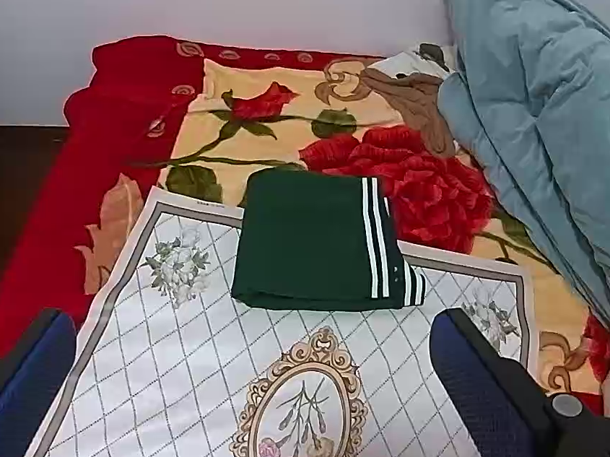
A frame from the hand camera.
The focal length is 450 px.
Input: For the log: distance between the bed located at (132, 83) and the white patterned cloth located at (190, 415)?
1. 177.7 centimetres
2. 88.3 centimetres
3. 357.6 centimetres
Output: 2. 88.3 centimetres
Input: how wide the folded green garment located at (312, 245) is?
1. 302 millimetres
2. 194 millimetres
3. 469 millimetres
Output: 1. 302 millimetres
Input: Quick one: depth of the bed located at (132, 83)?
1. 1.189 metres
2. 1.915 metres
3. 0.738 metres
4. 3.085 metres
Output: 1. 1.189 metres
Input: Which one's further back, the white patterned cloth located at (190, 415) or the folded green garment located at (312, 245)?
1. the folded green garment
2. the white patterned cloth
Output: 1. the folded green garment
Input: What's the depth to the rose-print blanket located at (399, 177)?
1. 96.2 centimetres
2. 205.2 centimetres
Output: 1. 96.2 centimetres
